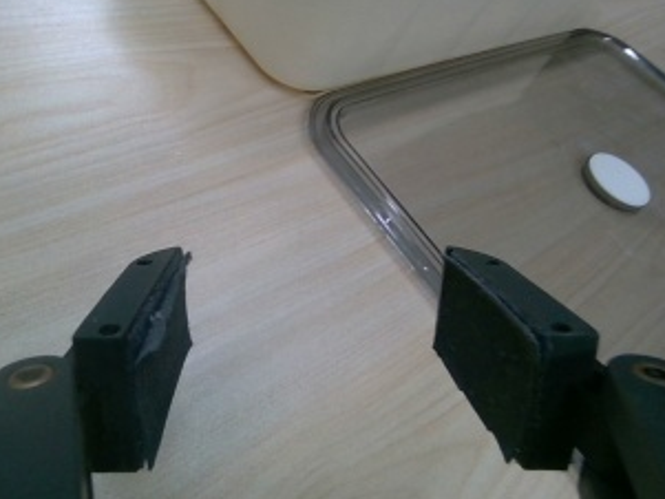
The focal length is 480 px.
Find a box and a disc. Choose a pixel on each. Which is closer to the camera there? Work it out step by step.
Box: at (374, 32), depth ≈ 20.1 cm
Disc: at (619, 184), depth ≈ 24.7 cm
Comparison: 20.1 < 24.7
Closer to the camera: box
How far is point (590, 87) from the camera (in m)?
0.315
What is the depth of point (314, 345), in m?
0.156
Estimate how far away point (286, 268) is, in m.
0.169
